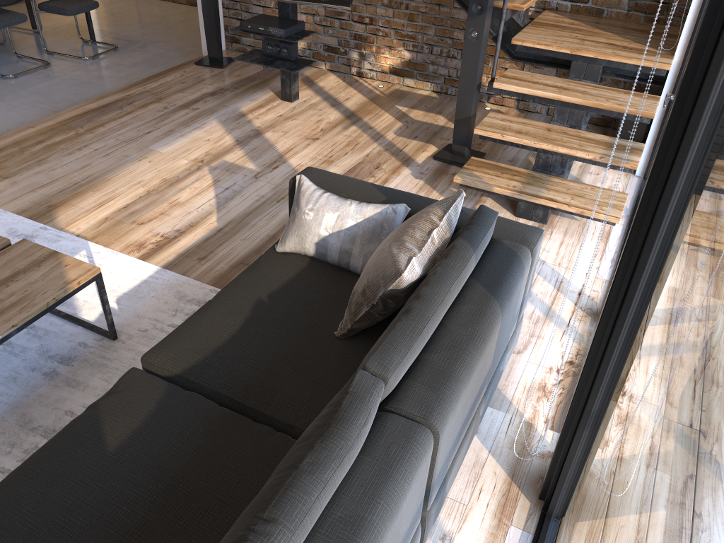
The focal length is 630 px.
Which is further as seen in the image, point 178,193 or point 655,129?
point 655,129

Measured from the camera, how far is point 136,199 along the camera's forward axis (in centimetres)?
345

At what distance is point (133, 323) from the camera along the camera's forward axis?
2.61 metres

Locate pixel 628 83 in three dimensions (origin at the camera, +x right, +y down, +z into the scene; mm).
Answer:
(1847, -1371, 4338)

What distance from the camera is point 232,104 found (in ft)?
15.2

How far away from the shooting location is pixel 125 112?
4431 mm

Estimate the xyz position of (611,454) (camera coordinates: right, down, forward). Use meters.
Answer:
(0.33, 0.23, 0.83)

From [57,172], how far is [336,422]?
3033mm

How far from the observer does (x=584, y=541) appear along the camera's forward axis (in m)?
0.81

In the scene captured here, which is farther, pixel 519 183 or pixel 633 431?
pixel 519 183

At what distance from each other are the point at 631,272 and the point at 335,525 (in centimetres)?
86

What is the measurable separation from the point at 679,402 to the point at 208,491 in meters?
1.32

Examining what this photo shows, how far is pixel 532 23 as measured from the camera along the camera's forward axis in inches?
156

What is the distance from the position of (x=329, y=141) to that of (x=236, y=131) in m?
0.65

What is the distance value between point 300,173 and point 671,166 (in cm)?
153

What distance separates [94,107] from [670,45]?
3812 mm

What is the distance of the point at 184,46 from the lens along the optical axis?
6.41 metres

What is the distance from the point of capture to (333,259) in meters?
2.31

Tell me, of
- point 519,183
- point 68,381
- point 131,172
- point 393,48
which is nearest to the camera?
point 68,381

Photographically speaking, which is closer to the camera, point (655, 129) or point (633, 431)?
point (633, 431)

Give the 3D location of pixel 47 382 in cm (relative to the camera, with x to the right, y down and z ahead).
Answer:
(-117, 38, 232)

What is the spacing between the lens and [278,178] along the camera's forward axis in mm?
3721

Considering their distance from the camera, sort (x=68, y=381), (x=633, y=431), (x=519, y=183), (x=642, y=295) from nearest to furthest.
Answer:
(x=633, y=431) < (x=642, y=295) < (x=68, y=381) < (x=519, y=183)
